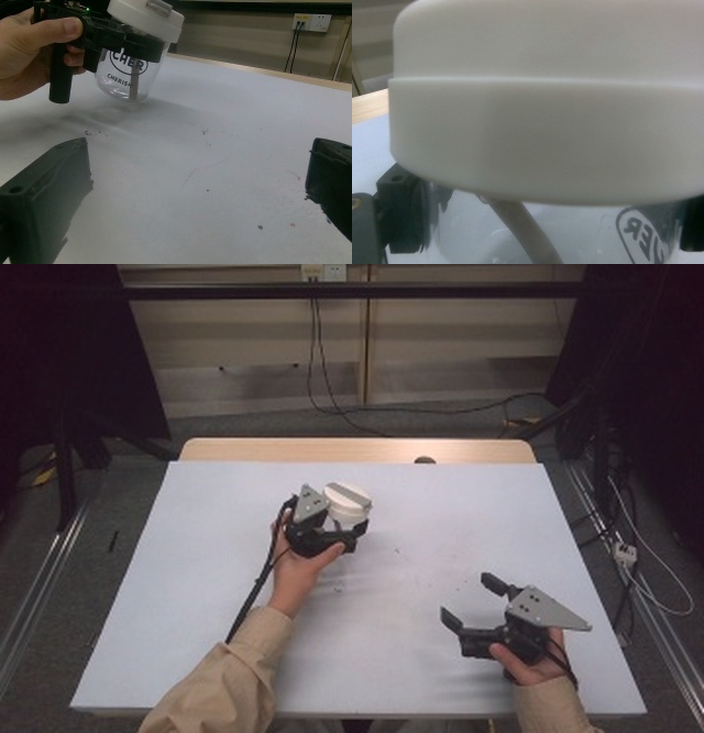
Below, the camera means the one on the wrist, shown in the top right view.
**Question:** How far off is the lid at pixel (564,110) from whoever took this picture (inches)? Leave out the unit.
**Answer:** 1.9

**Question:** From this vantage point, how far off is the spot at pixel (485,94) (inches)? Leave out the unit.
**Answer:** 2.0

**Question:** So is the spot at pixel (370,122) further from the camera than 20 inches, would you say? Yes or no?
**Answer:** No.

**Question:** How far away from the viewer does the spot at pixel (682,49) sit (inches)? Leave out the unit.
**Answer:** 2.1

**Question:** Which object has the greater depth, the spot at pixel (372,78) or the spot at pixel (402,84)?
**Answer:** spot at pixel (372,78)

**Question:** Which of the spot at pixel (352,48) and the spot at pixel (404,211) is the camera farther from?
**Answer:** spot at pixel (352,48)

